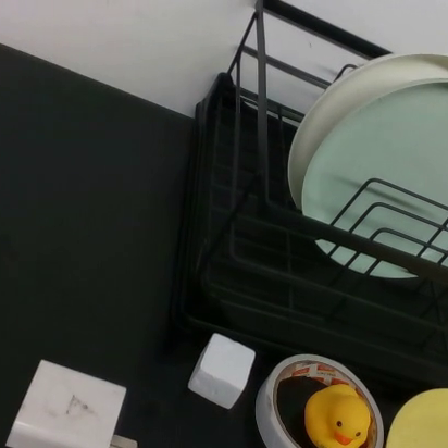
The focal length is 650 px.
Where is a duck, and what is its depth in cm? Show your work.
Pixel: (338, 413)
Edge pixels: (312, 395), (361, 444)
Span in pixels = √((361 - 312)² + (444 - 395)²) = 69 px
Actual span ≈ 4.7 cm
Distance = focal length · actual span / span in pixels = 650 · 4.7 / 69 = 44.3 cm
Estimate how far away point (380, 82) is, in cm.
50.3
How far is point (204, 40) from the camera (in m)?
0.656
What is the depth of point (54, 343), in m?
0.428
